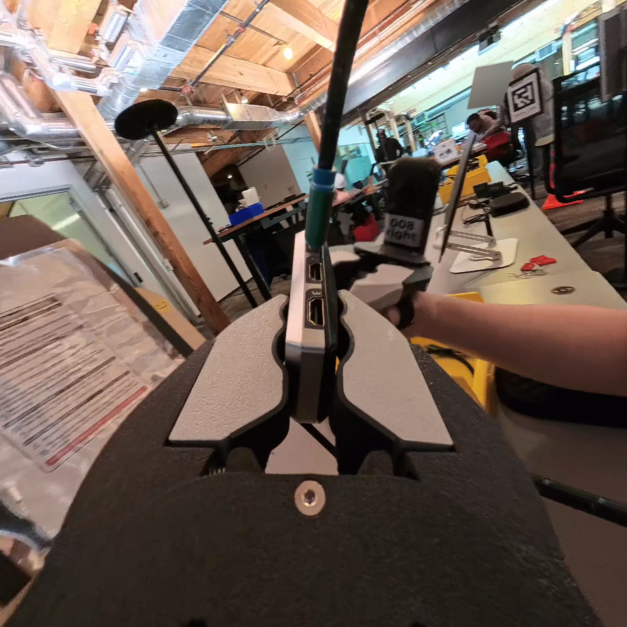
1. What's the camera depth reading for the spot at pixel (29, 60)? (in feet)
Maybe 6.6 feet.
2. What's the camera depth reading for the spot at pixel (344, 342)? (in feet)
Maybe 0.3 feet.
3. What's the camera depth reading for the spot at pixel (161, 169)? (in feet)
Maybe 15.9 feet.
4. What's the camera depth reading for the spot at pixel (385, 27)? (in feet)
Maybe 14.7 feet.
5. What's the camera depth reading for the spot at pixel (586, 115)? (in feet)
Maybe 4.5 feet.
6. What's the camera depth reading for the spot at pixel (448, 208)? (in feet)
Maybe 2.8 feet.
